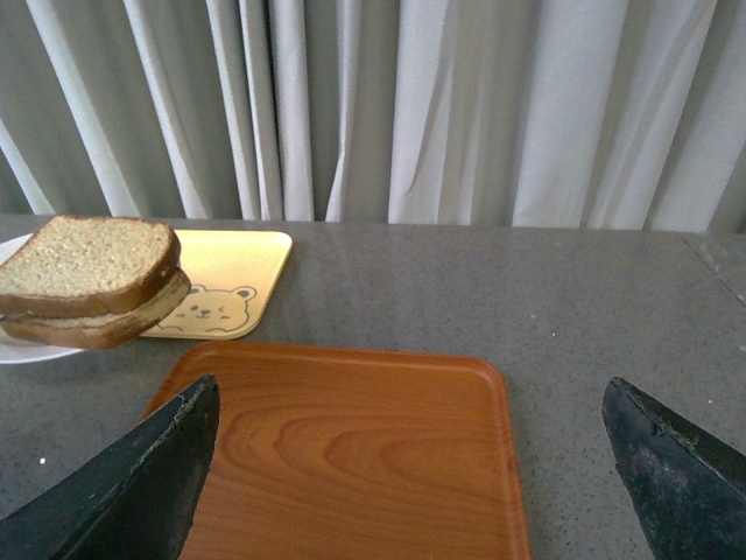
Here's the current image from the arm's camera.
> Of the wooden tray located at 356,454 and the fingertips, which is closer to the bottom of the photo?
the wooden tray located at 356,454
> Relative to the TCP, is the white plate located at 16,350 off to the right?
no
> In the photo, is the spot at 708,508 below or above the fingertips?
below
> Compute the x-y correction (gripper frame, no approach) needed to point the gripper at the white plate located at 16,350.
32 centimeters left / 18 centimeters down
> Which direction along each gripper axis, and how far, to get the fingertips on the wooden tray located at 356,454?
2 centimeters left / 23 centimeters down / 17 centimeters forward
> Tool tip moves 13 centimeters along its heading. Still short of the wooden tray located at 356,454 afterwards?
yes
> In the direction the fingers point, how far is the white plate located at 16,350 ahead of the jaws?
25 centimeters
